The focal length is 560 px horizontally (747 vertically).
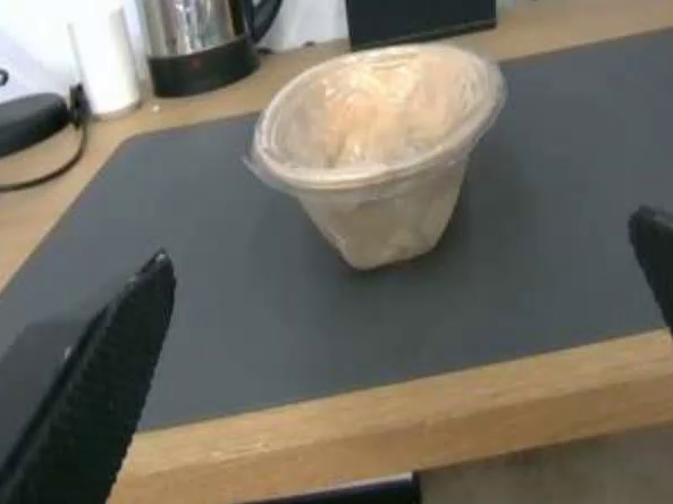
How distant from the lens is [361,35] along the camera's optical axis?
696 millimetres

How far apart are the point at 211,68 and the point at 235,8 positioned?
68mm

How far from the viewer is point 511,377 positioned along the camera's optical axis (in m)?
0.234

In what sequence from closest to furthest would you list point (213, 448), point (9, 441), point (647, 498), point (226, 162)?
point (9, 441)
point (213, 448)
point (226, 162)
point (647, 498)

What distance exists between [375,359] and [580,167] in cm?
20.5

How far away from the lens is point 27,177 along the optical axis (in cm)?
55.0

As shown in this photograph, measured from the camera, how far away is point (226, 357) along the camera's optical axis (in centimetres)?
27.7

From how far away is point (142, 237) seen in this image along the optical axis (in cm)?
39.4

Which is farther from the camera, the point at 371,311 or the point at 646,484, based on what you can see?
the point at 646,484

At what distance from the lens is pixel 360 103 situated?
0.397m

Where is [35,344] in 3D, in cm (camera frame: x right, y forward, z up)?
(-4.9, 9.1, -1.1)

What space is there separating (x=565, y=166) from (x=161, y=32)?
1.652 ft

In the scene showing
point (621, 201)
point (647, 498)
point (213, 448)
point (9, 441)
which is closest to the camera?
point (9, 441)

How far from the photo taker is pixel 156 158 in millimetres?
522

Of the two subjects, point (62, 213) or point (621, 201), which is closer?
point (621, 201)

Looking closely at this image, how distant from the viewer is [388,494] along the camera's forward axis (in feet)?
3.654

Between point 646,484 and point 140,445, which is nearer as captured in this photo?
point 140,445

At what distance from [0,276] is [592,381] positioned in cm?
37.8

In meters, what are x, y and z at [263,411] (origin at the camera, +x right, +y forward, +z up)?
(-0.031, 0.244, -0.051)

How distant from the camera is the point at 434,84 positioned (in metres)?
0.385

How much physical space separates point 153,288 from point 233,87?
60.6 cm

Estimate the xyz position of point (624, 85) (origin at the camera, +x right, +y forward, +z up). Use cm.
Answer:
(25.8, 47.4, 11.2)

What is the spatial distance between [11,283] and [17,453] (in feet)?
1.142
